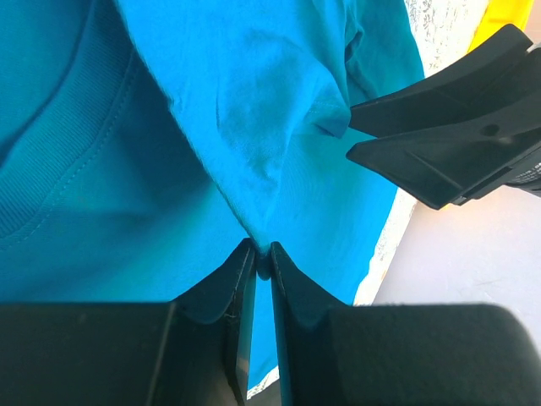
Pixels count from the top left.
i need the depth for the point at [162, 251]

around 15.8 centimetres

Which is farther away in this picture, the point at [340, 187] or the ribbed neckband located at [51, 161]?

the point at [340, 187]

Where along the depth axis is the point at [149, 107], counting from the camera?

around 12.3 centimetres

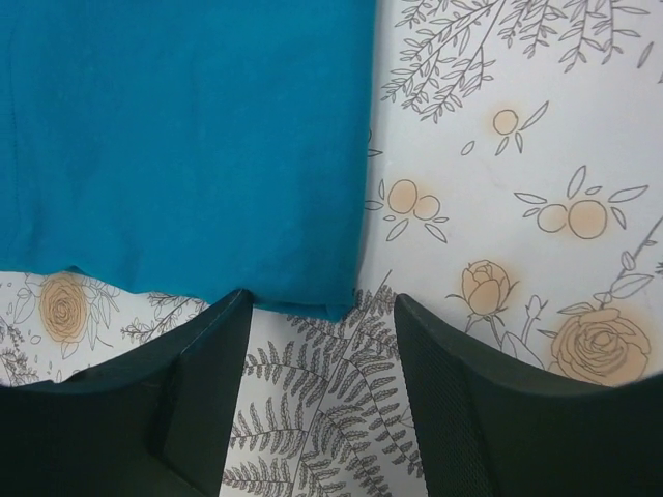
i need the depth for the teal fabric located at [186, 146]

around 17.3 centimetres

Which is farther away in this picture, the point at [435, 375] or the point at [419, 311]?

the point at [419, 311]

Where along the depth axis is the point at [126, 36], counting from the camera?

around 18.0 centimetres

